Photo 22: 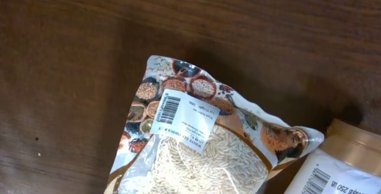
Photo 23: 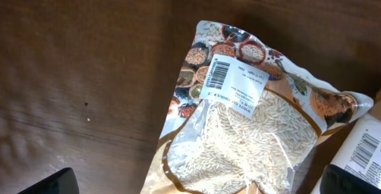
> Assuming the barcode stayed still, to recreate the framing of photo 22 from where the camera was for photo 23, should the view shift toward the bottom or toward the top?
toward the top
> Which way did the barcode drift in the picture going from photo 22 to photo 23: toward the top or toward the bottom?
toward the top
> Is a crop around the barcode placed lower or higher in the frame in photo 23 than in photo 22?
higher
